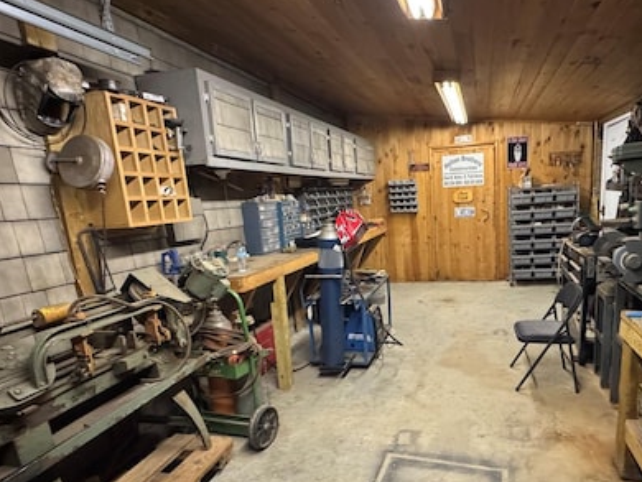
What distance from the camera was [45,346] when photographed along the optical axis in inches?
62.6

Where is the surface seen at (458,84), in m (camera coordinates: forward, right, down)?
(3.87, 1.35, -1.48)

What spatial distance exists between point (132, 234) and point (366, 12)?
6.41ft

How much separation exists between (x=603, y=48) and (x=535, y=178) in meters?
3.39

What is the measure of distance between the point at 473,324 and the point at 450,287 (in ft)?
6.02

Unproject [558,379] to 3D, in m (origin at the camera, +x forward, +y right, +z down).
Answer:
(2.78, 1.84, 1.07)

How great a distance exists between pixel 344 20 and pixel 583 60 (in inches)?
78.0

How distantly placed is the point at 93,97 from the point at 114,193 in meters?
0.48

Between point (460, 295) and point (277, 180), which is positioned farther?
point (460, 295)

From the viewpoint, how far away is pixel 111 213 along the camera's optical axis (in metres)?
2.42

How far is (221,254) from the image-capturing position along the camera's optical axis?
3251 mm

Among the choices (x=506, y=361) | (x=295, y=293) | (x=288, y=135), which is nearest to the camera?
(x=506, y=361)

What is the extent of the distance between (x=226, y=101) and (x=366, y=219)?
3.85 metres

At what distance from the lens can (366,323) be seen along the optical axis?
339 centimetres

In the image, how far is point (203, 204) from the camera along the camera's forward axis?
3407mm

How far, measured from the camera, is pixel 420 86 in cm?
423

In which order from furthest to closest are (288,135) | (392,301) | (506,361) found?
(392,301) > (288,135) > (506,361)

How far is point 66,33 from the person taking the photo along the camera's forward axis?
1.81 metres

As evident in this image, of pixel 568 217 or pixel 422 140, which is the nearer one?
pixel 568 217

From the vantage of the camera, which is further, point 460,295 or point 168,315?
point 460,295

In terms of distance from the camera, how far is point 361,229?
5.21 meters

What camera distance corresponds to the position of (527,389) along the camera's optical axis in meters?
2.70

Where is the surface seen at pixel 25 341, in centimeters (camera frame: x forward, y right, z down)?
(170, -107, 39)
